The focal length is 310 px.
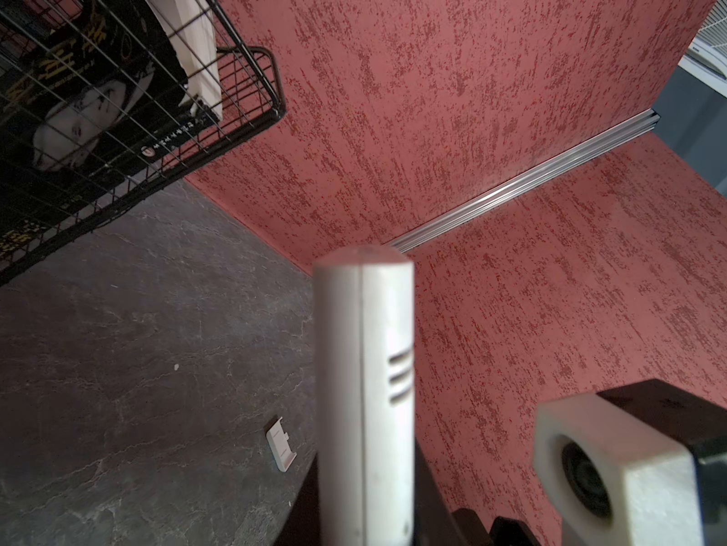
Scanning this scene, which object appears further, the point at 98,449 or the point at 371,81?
the point at 371,81

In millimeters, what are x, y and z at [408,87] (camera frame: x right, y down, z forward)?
(73, -279, 491)

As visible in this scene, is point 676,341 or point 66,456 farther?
point 676,341

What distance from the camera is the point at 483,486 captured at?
2.035ft

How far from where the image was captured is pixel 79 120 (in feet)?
0.627

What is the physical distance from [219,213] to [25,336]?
0.335 meters

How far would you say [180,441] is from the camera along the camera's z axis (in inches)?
12.12

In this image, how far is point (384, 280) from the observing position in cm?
4.6

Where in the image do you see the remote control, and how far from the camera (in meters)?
[365, 378], 0.046 meters

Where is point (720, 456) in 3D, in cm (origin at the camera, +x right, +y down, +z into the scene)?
(7.9, 3.8, 6.7)

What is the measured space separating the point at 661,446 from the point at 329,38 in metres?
0.479

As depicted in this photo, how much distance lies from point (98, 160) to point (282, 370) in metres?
0.410

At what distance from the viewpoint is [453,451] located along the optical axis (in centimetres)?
65.9

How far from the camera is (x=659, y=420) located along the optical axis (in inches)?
3.13

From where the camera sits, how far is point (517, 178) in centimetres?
78.5

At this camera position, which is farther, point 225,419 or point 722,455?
point 225,419

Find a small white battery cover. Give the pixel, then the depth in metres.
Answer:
(281, 442), 0.444 metres

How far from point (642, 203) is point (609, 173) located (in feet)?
0.330

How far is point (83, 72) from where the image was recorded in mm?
205
